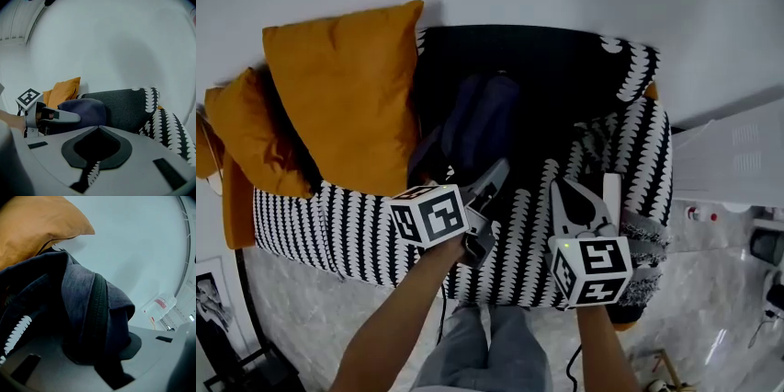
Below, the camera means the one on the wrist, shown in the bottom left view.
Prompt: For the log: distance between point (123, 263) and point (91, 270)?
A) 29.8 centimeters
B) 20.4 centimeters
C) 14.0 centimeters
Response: B)

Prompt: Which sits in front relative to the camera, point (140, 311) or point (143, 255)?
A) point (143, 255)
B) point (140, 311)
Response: A)

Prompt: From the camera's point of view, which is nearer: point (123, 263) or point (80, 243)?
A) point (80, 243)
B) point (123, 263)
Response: A)

